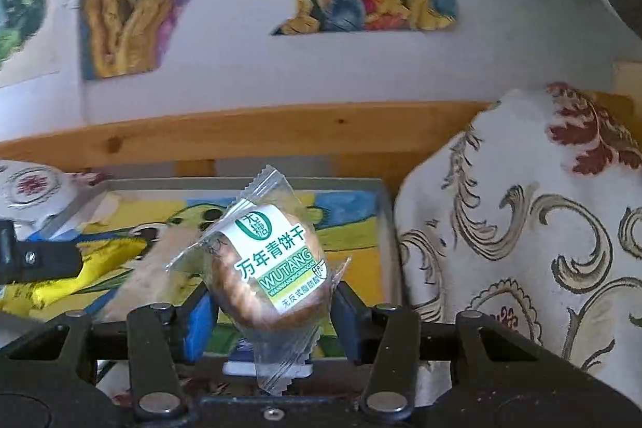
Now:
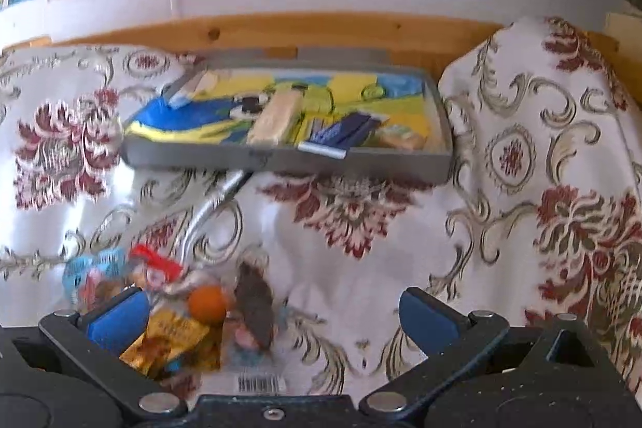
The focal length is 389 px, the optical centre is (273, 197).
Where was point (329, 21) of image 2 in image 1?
[249, 122]
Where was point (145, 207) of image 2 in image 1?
hidden
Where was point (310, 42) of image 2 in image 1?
[227, 152]
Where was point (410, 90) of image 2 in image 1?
[360, 212]
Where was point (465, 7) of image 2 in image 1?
[434, 82]
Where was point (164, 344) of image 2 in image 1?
out of view
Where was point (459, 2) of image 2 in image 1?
[426, 77]
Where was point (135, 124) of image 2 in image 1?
out of view
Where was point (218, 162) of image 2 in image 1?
hidden
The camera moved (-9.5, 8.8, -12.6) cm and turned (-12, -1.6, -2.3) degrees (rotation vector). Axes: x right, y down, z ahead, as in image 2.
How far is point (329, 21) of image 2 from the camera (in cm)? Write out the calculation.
Match in image 1: (249, 122)
Lens distortion: too large to triangulate
Depth ≈ 53.9 cm
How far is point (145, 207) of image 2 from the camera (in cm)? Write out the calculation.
Match in image 1: hidden, so can't triangulate
Depth ≈ 42.1 cm
